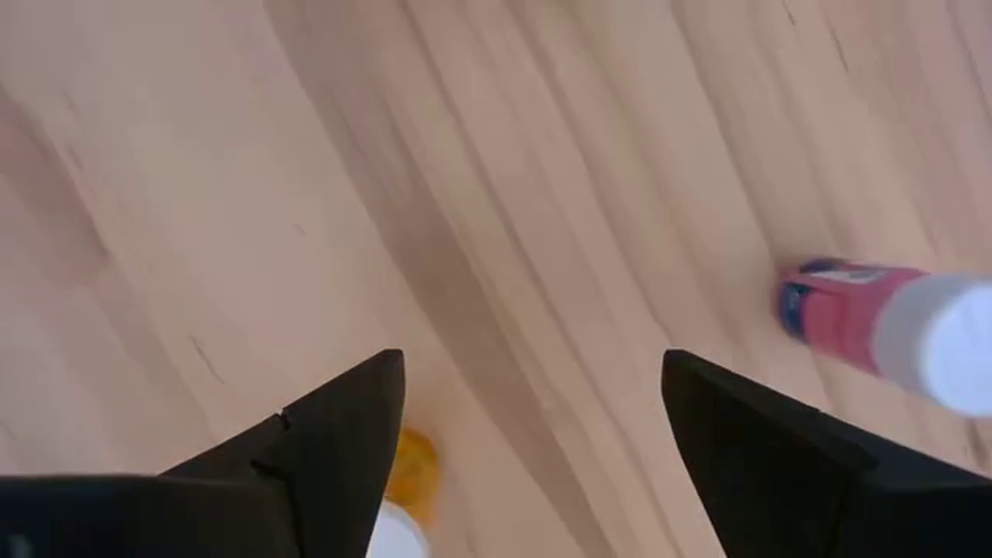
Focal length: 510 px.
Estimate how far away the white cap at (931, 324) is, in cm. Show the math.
Physical size ≈ 3.5 cm
Endpoints: (931, 276), (931, 397)
Size in the image = 397 - 276 = 121 px
Distance = focal length * physical size / size in the image = 510 * 3.5 / 121 = 14.8 cm
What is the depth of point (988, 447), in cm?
22.3
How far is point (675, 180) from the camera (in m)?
0.21
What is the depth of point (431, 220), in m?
0.21
